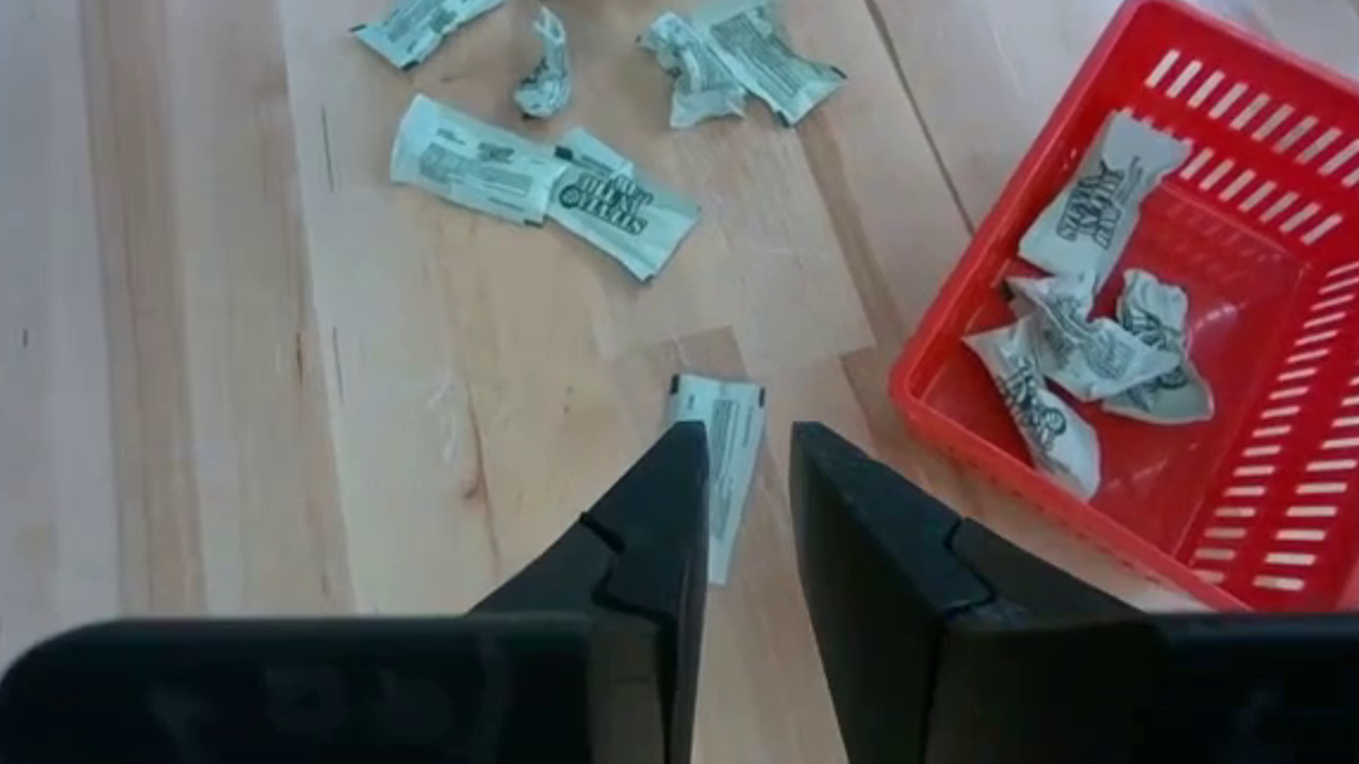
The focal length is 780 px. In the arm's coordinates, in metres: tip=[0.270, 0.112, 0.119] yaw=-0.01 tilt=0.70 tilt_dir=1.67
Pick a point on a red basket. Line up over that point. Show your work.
Red basket: pixel (1338, 422)
Spot straight below the gripper: (767, 537)
Gap right in the picture ≈ 0.153 m
Gap up in the picture ≈ 0.028 m
Picture right, in the arm's axes = (cos(yaw), sin(yaw)) = (cos(-0.01), sin(-0.01)) = (1.000, -0.010)
Picture up, in the arm's axes = (-sin(yaw), cos(yaw)) = (0.010, 1.000)
Move = gap right × picture right + gap up × picture up = 0.153 × (1.000, -0.010) + 0.028 × (0.010, 1.000) = (0.153, 0.026) m
New position = tip + move = (0.270, 0.112) + (0.153, 0.026) = (0.423, 0.138) m
Distance to move = √(0.153² + 0.026²) = 0.155 m
Lined up before the move (within 0.02 m)? 0.155 ≥ 0.02, so no
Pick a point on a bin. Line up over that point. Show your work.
Bin: pixel (1267, 315)
Spot straight below the gripper: (767, 537)
Gap right in the picture ≈ 0.162 m
Gap up in the picture ≈ 0.070 m
Picture right, in the arm's axes = (cos(yaw), sin(yaw)) = (cos(-0.01), sin(-0.01)) = (1.000, -0.010)
Picture up, in the arm's axes = (-sin(yaw), cos(yaw)) = (0.010, 1.000)
Move = gap right × picture right + gap up × picture up = 0.162 × (1.000, -0.010) + 0.070 × (0.010, 1.000) = (0.163, 0.068) m
New position = tip + move = (0.270, 0.112) + (0.163, 0.068) = (0.433, 0.180) m
Distance to move = √(0.163² + 0.068²) = 0.177 m
Lined up before the move (within 0.02 m)? 0.177 ≥ 0.02, so no
